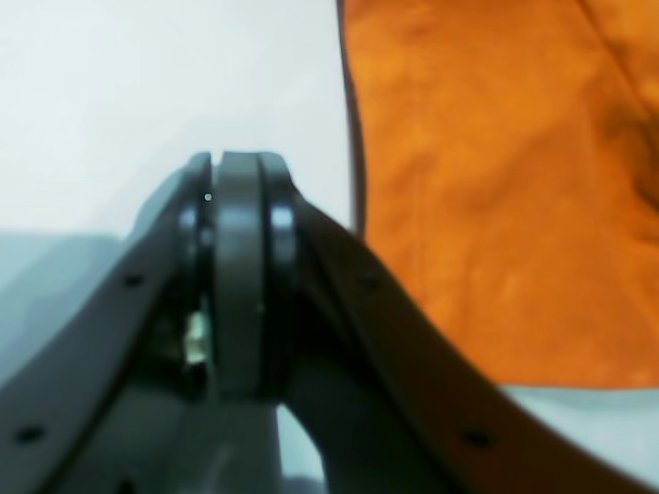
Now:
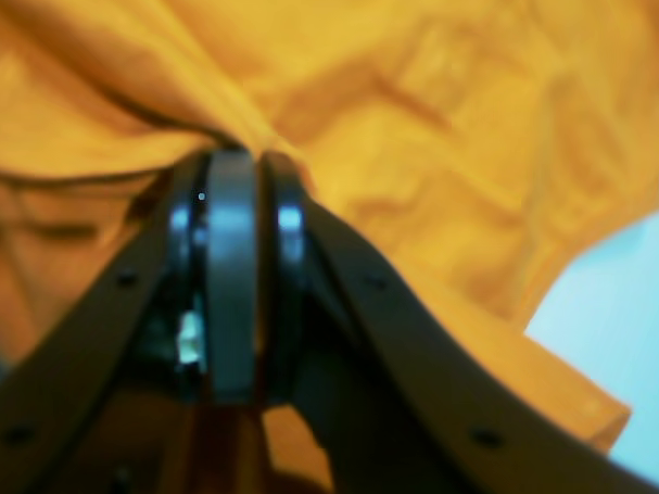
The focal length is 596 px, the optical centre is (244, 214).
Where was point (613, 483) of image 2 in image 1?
on the gripper
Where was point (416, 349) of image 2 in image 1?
on the gripper
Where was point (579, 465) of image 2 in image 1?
on the gripper
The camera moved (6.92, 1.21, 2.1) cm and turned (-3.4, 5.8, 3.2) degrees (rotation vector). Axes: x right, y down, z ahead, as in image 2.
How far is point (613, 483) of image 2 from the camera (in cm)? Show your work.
Same point in image 1: it moves with the camera, so can't triangulate
Depth ≈ 5.2 cm
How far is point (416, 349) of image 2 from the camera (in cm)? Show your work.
Same point in image 1: it moves with the camera, so can't triangulate
Depth ≈ 7.0 cm
